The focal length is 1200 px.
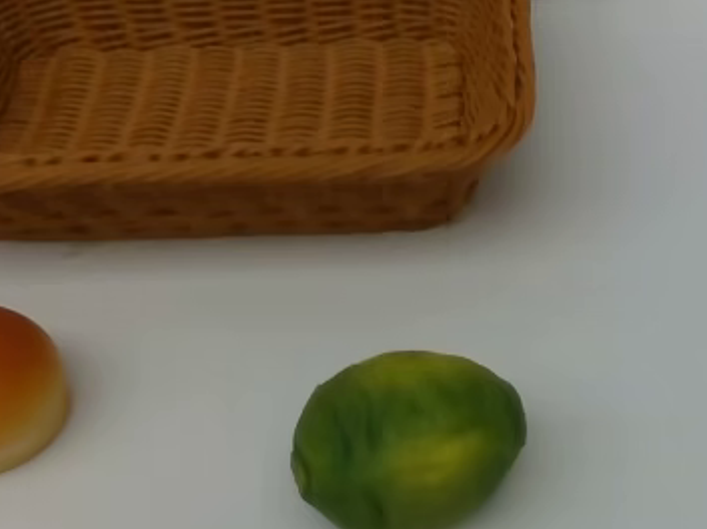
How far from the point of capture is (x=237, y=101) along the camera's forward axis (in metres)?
0.625

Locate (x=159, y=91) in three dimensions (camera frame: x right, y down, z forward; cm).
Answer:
(-9.9, -8.8, 63.7)

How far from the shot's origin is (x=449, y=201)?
527mm

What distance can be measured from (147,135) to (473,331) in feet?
0.681

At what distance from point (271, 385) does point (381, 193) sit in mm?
95

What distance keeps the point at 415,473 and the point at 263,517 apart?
8.0 cm

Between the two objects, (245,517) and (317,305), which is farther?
(317,305)

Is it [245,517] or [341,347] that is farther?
[341,347]

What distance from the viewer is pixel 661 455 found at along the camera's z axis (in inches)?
17.50

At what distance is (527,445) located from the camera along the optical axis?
45.5cm

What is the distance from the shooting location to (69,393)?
1.647 ft

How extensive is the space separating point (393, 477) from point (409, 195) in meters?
0.160

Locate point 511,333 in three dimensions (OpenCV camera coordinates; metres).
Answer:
(0.066, 0.029, 0.498)

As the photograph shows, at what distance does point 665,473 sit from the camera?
0.439 m

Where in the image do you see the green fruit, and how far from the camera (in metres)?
(405, 445), 0.395 metres

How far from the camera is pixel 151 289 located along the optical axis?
21.35 inches

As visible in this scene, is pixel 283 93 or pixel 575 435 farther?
pixel 283 93

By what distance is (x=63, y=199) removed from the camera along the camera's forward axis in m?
0.528
